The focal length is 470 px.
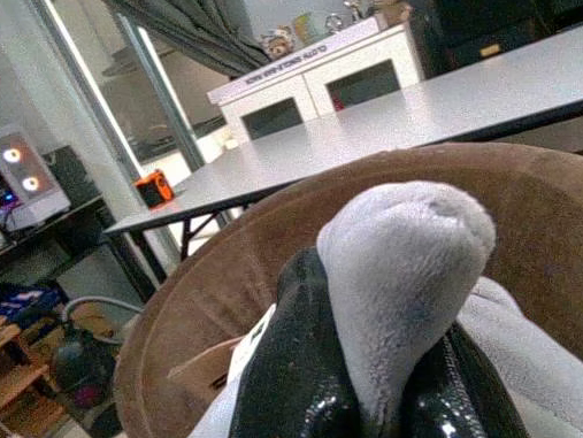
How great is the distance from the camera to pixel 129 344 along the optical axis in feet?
2.518

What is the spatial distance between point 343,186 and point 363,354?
0.720 meters

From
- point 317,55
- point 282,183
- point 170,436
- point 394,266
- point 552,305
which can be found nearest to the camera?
point 394,266

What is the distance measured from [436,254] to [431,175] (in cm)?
64.7

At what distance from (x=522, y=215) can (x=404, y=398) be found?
0.556 meters

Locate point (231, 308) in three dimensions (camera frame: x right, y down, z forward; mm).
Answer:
(-100, 152, 787)

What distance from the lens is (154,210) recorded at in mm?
1219

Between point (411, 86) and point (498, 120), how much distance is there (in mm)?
637

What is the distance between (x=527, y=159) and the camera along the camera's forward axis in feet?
1.935

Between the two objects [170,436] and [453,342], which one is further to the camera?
[170,436]

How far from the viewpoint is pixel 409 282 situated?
0.057 metres

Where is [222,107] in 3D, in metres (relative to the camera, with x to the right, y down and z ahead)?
(-0.243, -0.395, 1.669)

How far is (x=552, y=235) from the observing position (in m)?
0.501

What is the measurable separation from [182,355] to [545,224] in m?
0.560

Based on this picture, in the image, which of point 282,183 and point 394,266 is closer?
point 394,266

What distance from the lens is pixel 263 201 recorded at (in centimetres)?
86.7

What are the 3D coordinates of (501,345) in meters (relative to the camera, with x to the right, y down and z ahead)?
(0.046, 0.028, 0.099)

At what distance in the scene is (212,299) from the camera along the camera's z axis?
0.788m

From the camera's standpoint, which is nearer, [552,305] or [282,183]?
[552,305]

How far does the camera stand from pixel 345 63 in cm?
142.6

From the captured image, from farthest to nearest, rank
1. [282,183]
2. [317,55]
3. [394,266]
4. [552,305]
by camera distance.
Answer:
[317,55], [282,183], [552,305], [394,266]

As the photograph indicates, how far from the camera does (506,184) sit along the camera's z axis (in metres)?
0.582
